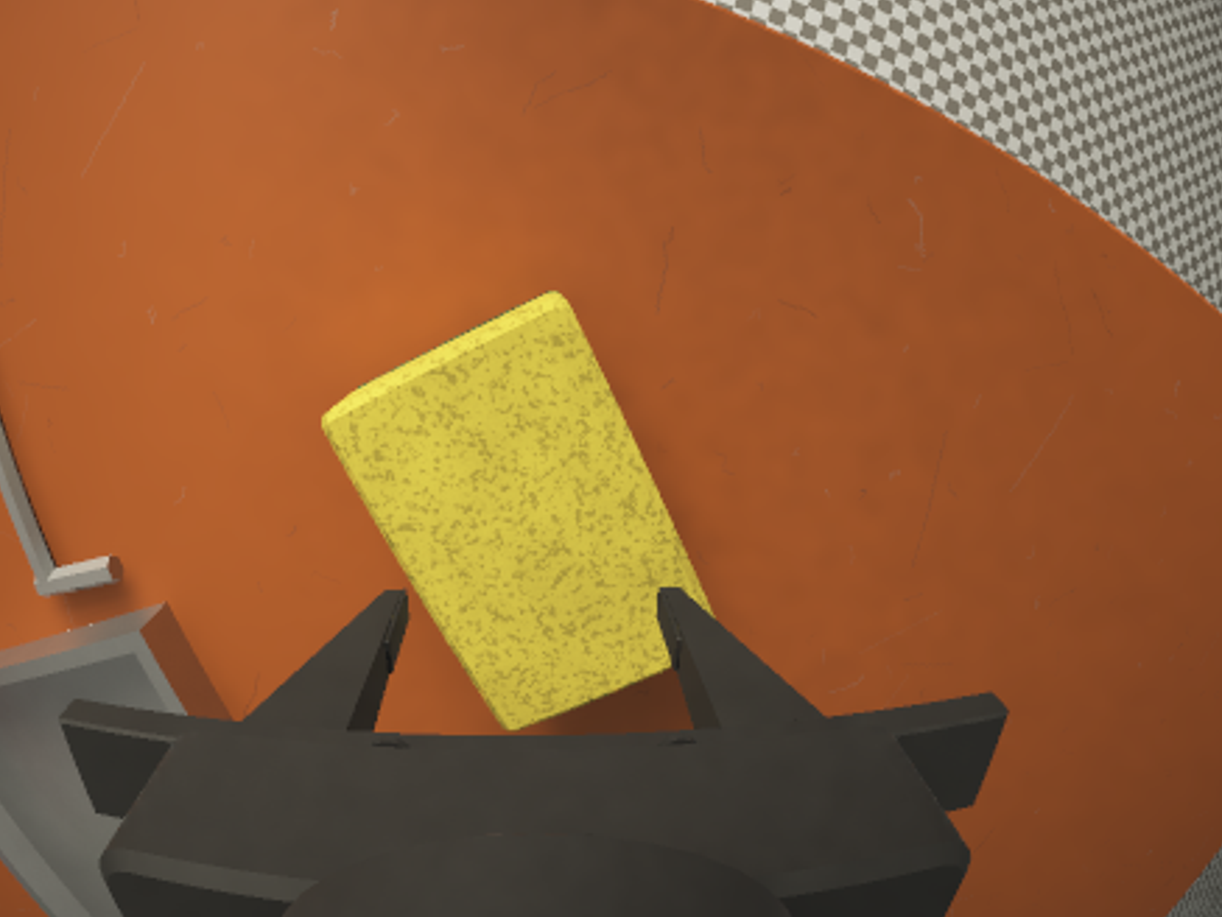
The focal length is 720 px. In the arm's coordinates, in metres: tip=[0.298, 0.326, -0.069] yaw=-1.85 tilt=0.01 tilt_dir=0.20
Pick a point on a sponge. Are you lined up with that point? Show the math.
Sponge: at (518, 510)
Where the gripper would land: (532, 558)
Gap right in the image ≈ -0.002 m
Gap up in the image ≈ 0.012 m
Image right, in the arm's axes = (cos(yaw), sin(yaw)) = (cos(-1.85), sin(-1.85)) = (-0.276, -0.961)
Image up, in the arm's axes = (-sin(yaw), cos(yaw)) = (0.961, -0.276)
Move = gap right · image right + gap up · image up = -0.002 · (-0.276, -0.961) + 0.012 · (0.961, -0.276) = (0.012, -0.001) m
New position = tip + move = (0.298, 0.326) + (0.012, -0.001) = (0.310, 0.325) m
Length of the move = √(0.012² + (-0.001)²) = 0.012 m
Lined up (within 0.02 m)? 0.012 < 0.02, so yes
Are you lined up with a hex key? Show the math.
Hex key: at (18, 490)
Where the gripper would land: (532, 558)
Gap right in the image ≈ -0.159 m
Gap up in the image ≈ 0.003 m
Image right, in the arm's axes = (cos(yaw), sin(yaw)) = (cos(-1.85), sin(-1.85)) = (-0.276, -0.961)
Image up, in the arm's axes = (-sin(yaw), cos(yaw)) = (0.961, -0.276)
Move = gap right · image right + gap up · image up = -0.159 · (-0.276, -0.961) + 0.003 · (0.961, -0.276) = (0.047, 0.152) m
New position = tip + move = (0.298, 0.326) + (0.047, 0.152) = (0.345, 0.478) m
Length of the move = √(0.047² + 0.152²) = 0.159 m
Lined up (within 0.02 m)? 0.159 ≥ 0.02, so no
